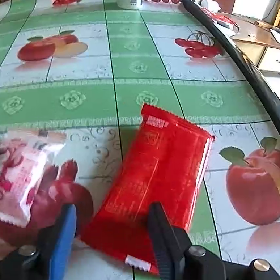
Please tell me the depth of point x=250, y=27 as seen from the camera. Approximately 1448 millimeters.
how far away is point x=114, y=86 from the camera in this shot Approximately 207 millimeters.
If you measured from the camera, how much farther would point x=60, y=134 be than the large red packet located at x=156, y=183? Approximately 28 millimeters.
